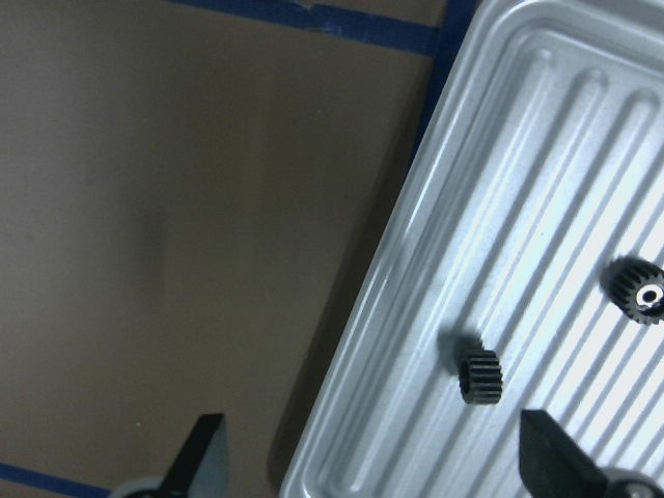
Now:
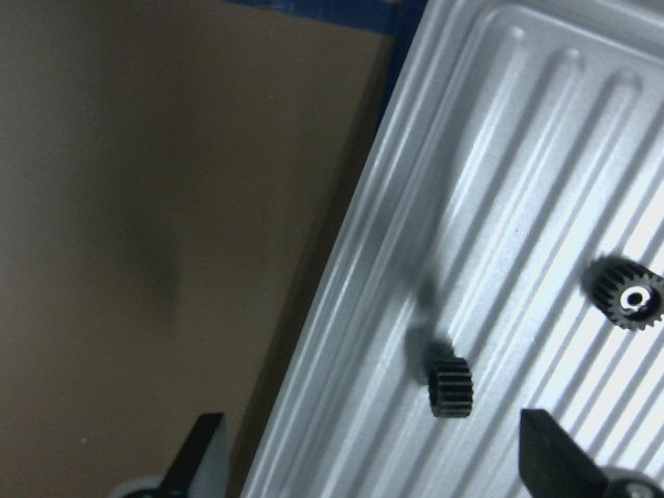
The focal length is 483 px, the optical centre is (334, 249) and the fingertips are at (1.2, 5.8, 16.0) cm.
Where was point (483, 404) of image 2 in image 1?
[509, 390]
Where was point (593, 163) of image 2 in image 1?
[614, 173]
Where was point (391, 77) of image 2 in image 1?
[432, 94]
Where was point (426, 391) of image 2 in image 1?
[457, 379]
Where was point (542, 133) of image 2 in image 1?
[567, 146]
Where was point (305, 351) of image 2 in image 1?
[348, 343]
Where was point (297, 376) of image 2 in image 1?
[340, 366]
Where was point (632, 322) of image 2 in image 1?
[646, 317]
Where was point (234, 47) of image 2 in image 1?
[285, 66]
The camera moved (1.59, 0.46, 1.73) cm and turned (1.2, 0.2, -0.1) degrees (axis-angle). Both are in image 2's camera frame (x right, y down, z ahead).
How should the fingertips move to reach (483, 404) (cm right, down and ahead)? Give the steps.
In image 1: (509, 390)
Lens distortion: small
Corrected for the turn = (509, 390) rotated by (-1.2, -0.2, 0.1) degrees = (508, 401)
Shift in x = 508 − 483 = 25 px
Pixels from centre = 508 − 334 = 174 px
Depth = (focal length × move right − pixels from centre × move ahead) ÷ shift = (483 × 1.59 − 174 × 1.73) ÷ 25 = (767.97 − 301.02) ÷ 25 = 466.95 ÷ 25 = 18.7 cm
Right of the camera = (x − centre x) × depth ÷ focal length = (483 − 334) × 18.7 ÷ 483 = 5.8 cm
Down from the camera = (y − centre y) × depth ÷ focal length = (404 − 249) × 18.7 ÷ 483 = 6.0 cm
From the fingertips = (right, down, depth) − fingertips = (5.8, 6.0, 18.7) − (1.2, 5.8, 16.0) = (4.6, 0.2, 2.7) cm
If I closed now, would that point be between the fingertips? no
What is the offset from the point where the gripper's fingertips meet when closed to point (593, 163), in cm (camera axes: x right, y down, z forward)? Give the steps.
In image 1: (614, 173)
Lens distortion: small
Corrected for the turn = (614, 173) rotated by (-1.2, -0.2, 0.1) degrees = (611, 184)
Shift in y = 184 − 163 = 21 px
Pixels from centre = 184 − 249 = -65 px
Depth = (focal length × move down − pixels from centre × move ahead) ÷ shift = (483 × 0.46 − (-65) × 1.73) ÷ 21 = (222.18 − (-112.45)) ÷ 21 = 334.63 ÷ 21 = 15.9 cm
Right of the camera = (x − centre x) × depth ÷ focal length = (593 − 334) × 15.9 ÷ 483 = 8.5 cm
Down from the camera = (y − centre y) × depth ÷ focal length = (163 − 249) × 15.9 ÷ 483 = -2.8 cm
From the fingertips = (right, down, depth) − fingertips = (8.5, -2.8, 15.9) − (1.2, 5.8, 16.0) = (7.3, -8.6, -0.1) cm
If I closed now, would that point be between the fingertips? no
